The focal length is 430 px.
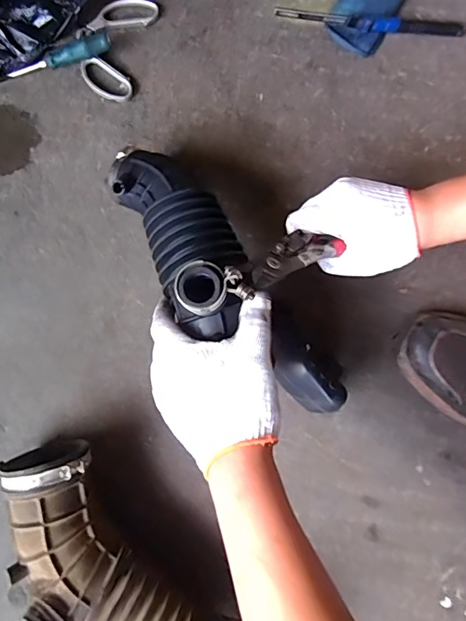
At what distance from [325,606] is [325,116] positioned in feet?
1.802

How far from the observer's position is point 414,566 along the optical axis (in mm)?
606

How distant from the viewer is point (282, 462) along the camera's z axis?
0.572m

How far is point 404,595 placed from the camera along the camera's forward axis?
59.9 centimetres

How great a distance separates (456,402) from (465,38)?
1.764 feet

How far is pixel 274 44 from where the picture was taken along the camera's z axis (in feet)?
2.001

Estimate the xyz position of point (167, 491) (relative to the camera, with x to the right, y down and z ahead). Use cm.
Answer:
(-8.2, 19.9, 54.1)

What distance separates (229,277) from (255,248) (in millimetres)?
184

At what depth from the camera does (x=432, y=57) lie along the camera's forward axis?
2.149ft

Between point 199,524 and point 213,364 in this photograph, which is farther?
point 199,524

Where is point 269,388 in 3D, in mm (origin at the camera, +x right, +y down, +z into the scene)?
(24, 57, 378)

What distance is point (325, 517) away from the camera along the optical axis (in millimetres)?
589

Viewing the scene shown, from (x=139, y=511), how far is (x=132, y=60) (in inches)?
23.17

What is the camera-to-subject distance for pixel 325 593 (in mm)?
342

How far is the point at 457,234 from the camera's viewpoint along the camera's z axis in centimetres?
44.8

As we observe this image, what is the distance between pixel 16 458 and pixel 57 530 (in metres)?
0.099

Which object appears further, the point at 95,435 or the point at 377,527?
the point at 377,527

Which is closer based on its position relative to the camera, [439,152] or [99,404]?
[99,404]

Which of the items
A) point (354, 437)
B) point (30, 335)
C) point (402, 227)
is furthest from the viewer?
point (354, 437)

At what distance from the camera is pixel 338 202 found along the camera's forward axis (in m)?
0.450

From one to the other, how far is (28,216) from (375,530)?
56.7cm

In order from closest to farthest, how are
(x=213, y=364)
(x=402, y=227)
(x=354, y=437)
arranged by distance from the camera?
(x=213, y=364), (x=402, y=227), (x=354, y=437)

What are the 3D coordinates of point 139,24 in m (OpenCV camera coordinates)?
(-0.138, -0.432, 0.571)
